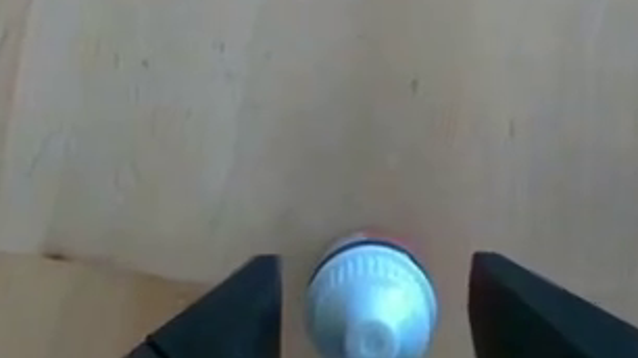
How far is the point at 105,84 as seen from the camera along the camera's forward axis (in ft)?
0.401

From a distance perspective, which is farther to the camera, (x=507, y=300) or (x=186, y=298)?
(x=186, y=298)

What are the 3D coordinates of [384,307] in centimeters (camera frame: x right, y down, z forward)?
(0.9, 1.8, 9.7)

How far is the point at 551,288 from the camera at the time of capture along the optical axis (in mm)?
90

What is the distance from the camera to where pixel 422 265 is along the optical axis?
0.117 metres

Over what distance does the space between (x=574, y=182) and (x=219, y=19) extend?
6.9 centimetres

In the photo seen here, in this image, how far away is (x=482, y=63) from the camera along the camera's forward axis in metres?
0.120

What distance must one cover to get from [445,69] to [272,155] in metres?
0.034

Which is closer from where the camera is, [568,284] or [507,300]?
[507,300]

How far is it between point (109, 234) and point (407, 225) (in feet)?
0.175

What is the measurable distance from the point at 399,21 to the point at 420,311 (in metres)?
0.052

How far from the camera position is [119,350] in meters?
0.122

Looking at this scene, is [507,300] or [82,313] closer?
[507,300]

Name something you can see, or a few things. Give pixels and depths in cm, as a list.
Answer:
- small dropper bottle (372, 307): 9.7 cm

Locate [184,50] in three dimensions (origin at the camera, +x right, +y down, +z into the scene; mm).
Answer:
(-24, -23, 122)

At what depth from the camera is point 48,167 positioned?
12.2cm

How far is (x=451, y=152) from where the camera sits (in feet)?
0.393

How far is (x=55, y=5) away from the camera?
123mm
